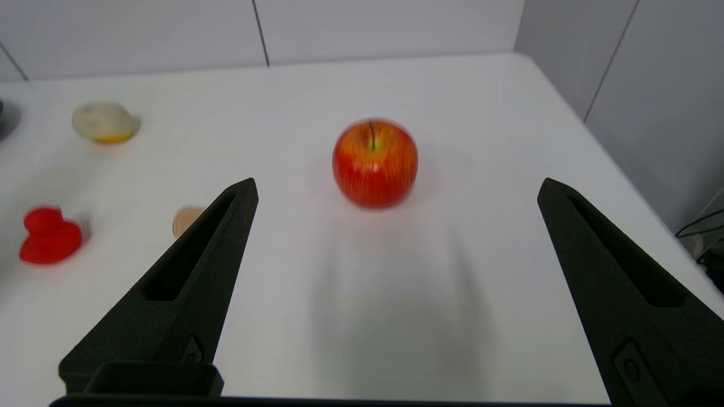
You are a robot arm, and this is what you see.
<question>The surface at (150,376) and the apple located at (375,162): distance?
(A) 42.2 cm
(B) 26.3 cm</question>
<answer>B</answer>
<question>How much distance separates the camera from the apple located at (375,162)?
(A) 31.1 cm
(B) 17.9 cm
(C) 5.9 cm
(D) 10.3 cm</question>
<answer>A</answer>
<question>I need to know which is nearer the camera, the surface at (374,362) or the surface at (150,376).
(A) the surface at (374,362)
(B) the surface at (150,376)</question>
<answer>B</answer>
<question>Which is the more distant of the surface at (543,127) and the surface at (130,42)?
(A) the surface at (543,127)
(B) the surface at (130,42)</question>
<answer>B</answer>
